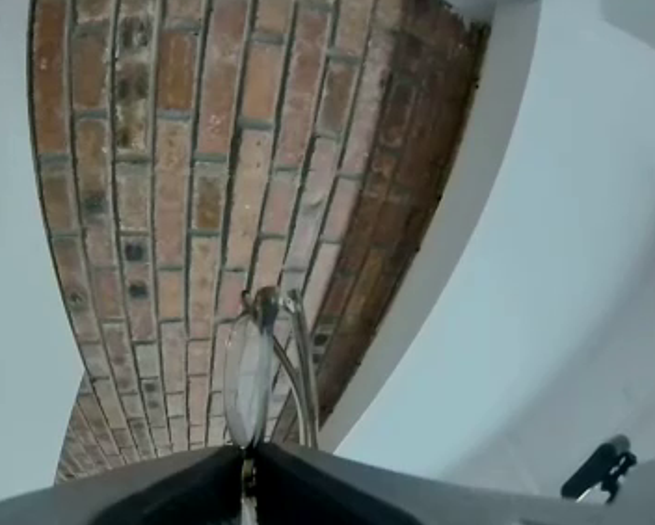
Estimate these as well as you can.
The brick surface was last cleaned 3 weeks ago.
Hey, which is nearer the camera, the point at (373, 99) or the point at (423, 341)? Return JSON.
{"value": "point at (373, 99)"}
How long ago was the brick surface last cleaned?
It was last cleaned 3 weeks ago.
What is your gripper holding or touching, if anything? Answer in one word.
Glasses
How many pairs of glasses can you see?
One pair
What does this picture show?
A gripper holds a pair of glasses in front of a curved-looking brick surface, with pale surfaces on either side and a small black object at the lower right.
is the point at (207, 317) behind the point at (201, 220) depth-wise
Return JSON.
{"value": true}
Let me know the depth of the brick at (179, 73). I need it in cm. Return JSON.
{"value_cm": 31.7}
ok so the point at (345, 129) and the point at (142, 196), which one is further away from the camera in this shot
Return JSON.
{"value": "point at (345, 129)"}
